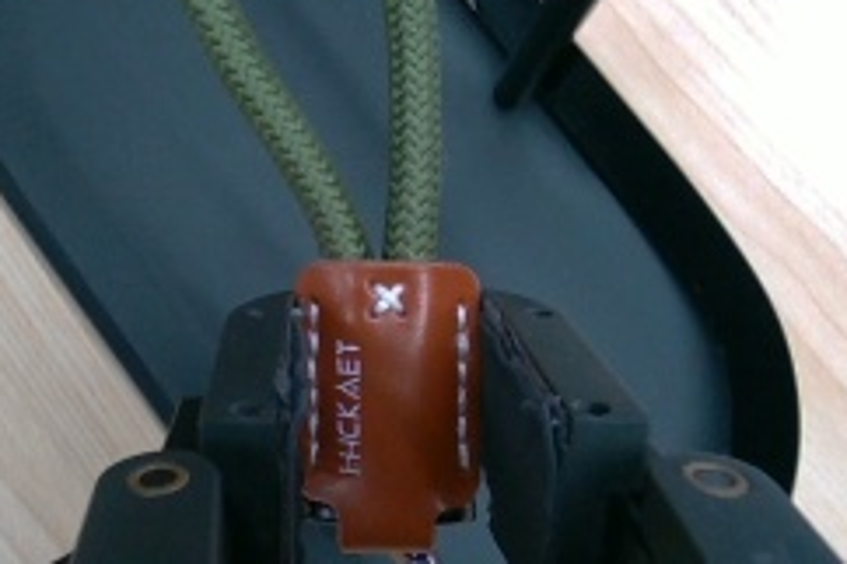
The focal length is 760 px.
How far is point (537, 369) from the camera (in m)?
0.08
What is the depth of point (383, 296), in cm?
9.5
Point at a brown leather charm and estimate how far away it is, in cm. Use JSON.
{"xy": [390, 313], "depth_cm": 9.5}
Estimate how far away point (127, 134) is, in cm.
23.6
